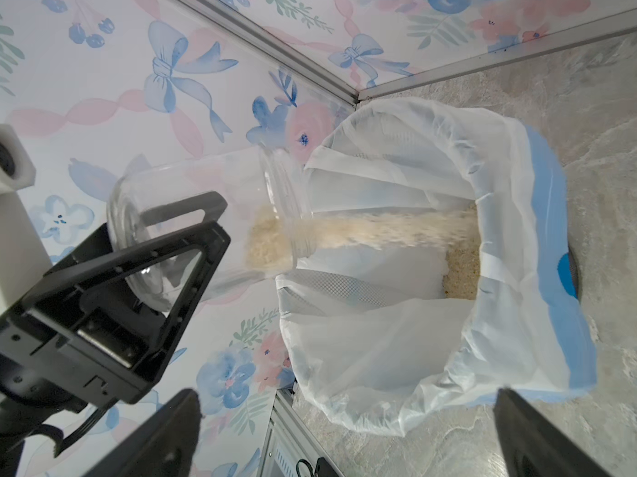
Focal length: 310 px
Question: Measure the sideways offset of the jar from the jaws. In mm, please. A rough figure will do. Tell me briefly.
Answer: Looks like 117 millimeters left.

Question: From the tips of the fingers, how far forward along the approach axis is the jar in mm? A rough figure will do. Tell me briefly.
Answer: I'd say 100 millimeters.

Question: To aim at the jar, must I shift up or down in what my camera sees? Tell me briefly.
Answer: It has to go up to point at the jar.

